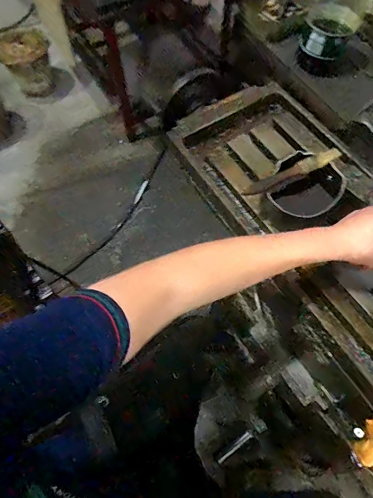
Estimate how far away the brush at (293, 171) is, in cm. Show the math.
Edge pixels: (244, 195), (339, 151)
Actual size parallel to the image plane ≈ 14.7 cm
Size in pixels = √((339 - 244)² + (195 - 151)²) = 105 px
Focal length ≈ 350 px
Distance = focal length × actual size / size in pixels = 350 × 14.7 / 105 = 49.0 cm
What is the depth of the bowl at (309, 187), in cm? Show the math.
Edge pixels: (276, 164), (340, 200)
Actual size parallel to the image plane ≈ 10.6 cm
Size in pixels = √((340 - 276)² + (200 - 164)²) = 73 px
Distance = focal length × actual size / size in pixels = 350 × 10.6 / 73 = 50.8 cm
